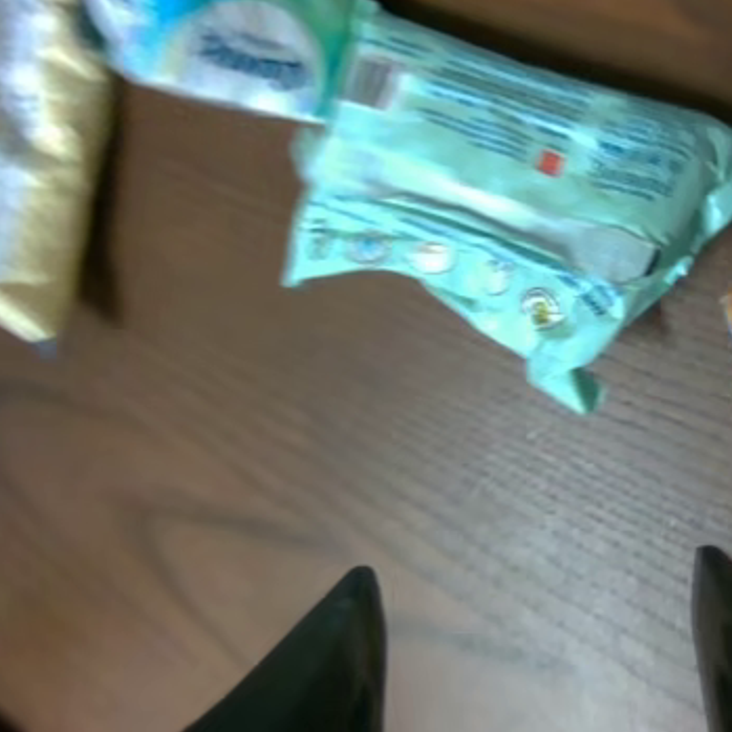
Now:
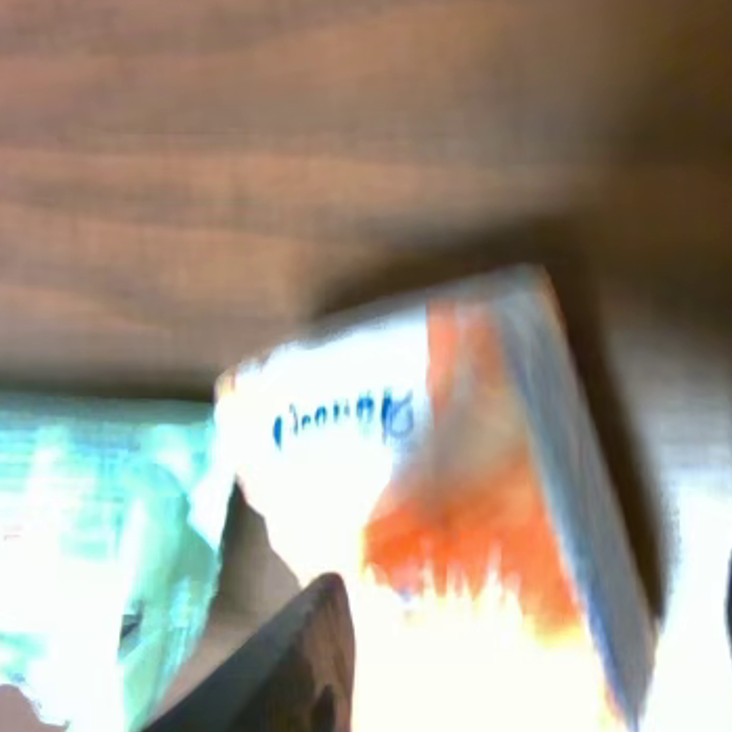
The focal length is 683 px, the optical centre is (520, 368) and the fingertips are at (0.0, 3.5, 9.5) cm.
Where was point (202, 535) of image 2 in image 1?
[709, 215]
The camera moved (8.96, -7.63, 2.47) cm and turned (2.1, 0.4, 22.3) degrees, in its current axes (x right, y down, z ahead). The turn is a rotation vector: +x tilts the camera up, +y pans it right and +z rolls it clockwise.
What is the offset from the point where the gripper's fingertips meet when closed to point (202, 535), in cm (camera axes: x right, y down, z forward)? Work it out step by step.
Match in image 1: (709, 215)
Lens distortion: small
With the camera's turn undone = (709, 215) rotated by (-2.1, -0.4, -22.3) degrees = (636, 182)
Parallax in x = 636 - 202 = 434 px
Pixels from centre = 636 - 520 = 116 px
Depth = (focal length · move right - pixels from centre · move ahead) / parallax = (683 · 8.96 - 116 · 2.47) / 434 = (6119.68 - 286.52) / 434 = 5833.16 / 434 = 13.4 cm
Right of the camera = (x - centre x) · depth / focal length = (202 - 520) · 13.4 / 683 = -6.2 cm
Down from the camera = (y - centre y) · depth / focal length = (535 - 368) · 13.4 / 683 = 3.3 cm
From the fingertips = (right, down, depth) - fingertips = (-6.2, 3.3, 13.4) - (0.0, 3.5, 9.5) = (-6.2, -0.2, 3.9) cm
Between the fingers? no
